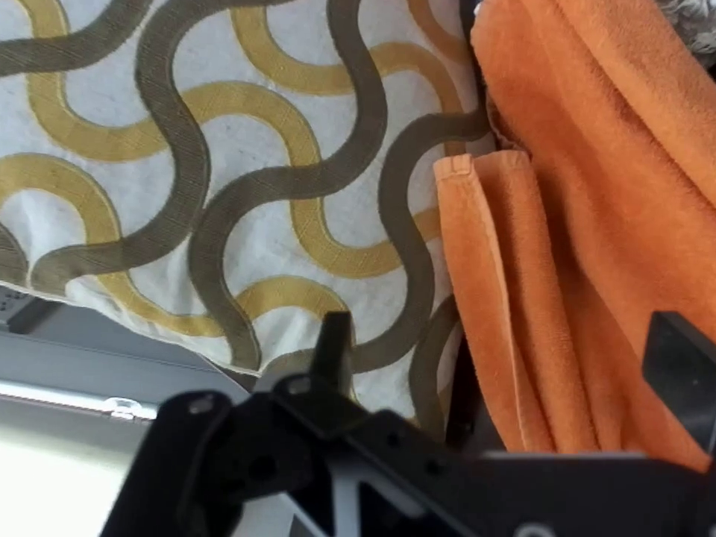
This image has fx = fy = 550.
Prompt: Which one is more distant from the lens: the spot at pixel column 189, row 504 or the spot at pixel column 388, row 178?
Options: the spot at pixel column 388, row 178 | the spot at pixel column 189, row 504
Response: the spot at pixel column 388, row 178

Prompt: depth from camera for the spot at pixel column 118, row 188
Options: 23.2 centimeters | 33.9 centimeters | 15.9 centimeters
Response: 33.9 centimeters

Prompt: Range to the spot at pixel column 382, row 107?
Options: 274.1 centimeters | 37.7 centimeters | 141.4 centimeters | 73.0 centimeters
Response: 37.7 centimeters

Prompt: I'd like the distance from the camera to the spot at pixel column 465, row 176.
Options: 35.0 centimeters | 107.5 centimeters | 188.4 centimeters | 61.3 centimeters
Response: 35.0 centimeters

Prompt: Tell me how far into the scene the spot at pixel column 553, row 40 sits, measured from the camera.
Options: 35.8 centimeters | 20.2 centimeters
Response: 35.8 centimeters

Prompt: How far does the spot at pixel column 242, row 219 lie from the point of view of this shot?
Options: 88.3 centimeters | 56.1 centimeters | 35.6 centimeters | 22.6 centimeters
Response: 35.6 centimeters

